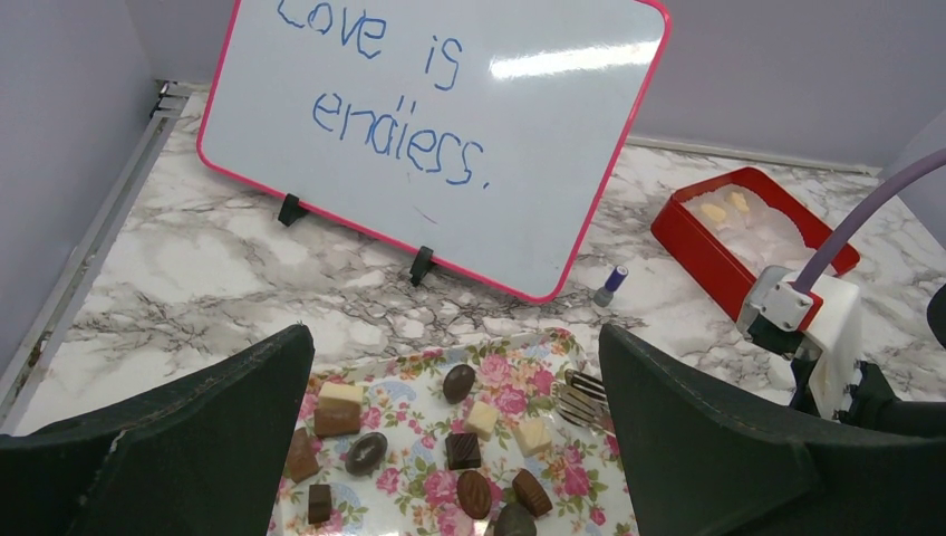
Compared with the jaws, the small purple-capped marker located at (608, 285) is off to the right.
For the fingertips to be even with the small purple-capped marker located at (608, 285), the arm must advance 0.239 m.
